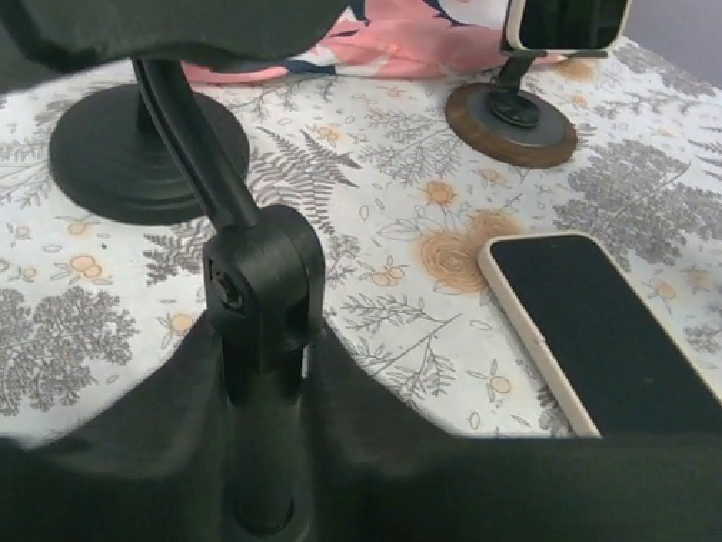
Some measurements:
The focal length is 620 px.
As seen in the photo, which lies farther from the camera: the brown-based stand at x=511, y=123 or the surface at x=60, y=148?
the brown-based stand at x=511, y=123

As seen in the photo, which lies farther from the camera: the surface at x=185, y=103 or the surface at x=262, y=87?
the surface at x=262, y=87

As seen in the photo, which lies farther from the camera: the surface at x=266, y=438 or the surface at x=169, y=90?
the surface at x=266, y=438

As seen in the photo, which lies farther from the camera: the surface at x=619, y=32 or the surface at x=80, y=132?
the surface at x=619, y=32

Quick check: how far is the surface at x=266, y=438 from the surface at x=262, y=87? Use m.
~0.322 metres

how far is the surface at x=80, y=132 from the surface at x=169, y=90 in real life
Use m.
~0.250 metres

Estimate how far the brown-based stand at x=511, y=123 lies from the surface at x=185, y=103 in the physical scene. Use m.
~0.359 metres

